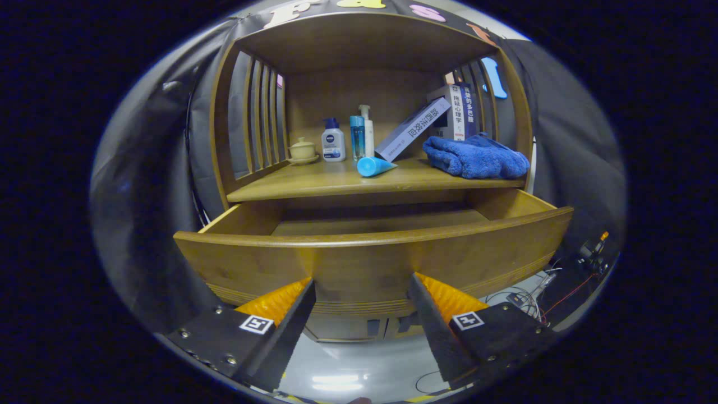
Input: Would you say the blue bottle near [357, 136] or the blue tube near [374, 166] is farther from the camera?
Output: the blue bottle
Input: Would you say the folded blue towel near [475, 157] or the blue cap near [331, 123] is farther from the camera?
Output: the blue cap
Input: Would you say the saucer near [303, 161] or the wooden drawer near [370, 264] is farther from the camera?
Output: the saucer
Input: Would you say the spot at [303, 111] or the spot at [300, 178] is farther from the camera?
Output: the spot at [303, 111]
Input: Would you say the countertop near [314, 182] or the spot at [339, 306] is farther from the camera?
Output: the countertop near [314, 182]
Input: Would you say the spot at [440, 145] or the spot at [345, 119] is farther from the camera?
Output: the spot at [345, 119]
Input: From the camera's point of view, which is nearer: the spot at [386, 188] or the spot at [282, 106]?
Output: the spot at [386, 188]
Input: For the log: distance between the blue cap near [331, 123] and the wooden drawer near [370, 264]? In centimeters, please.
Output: about 45.1 cm
